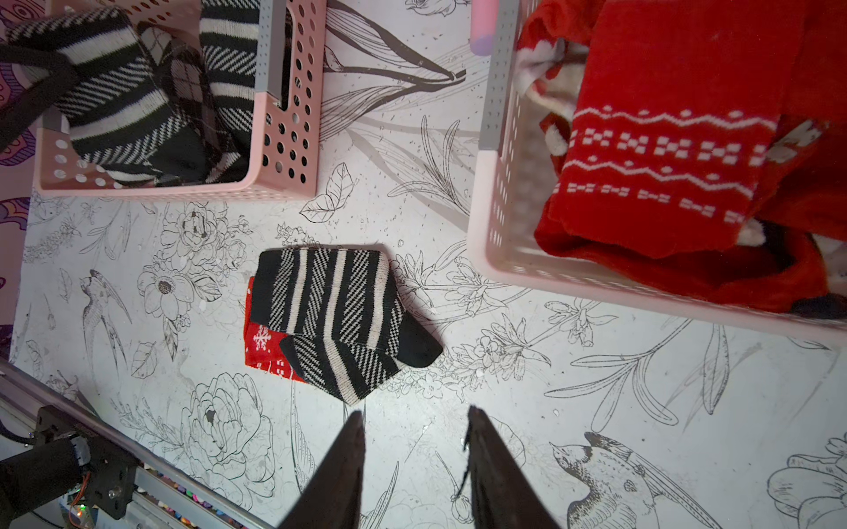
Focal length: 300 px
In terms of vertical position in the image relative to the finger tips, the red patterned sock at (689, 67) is further up.
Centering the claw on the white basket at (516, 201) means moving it 76 millimetres to the right and 23 millimetres up.
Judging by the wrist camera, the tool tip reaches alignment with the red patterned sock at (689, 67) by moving up.
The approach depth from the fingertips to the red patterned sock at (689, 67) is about 94 millimetres.
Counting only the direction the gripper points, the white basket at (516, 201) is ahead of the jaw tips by 162 millimetres.
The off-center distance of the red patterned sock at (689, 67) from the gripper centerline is 122 millimetres to the right.
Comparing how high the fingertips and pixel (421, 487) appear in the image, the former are higher.
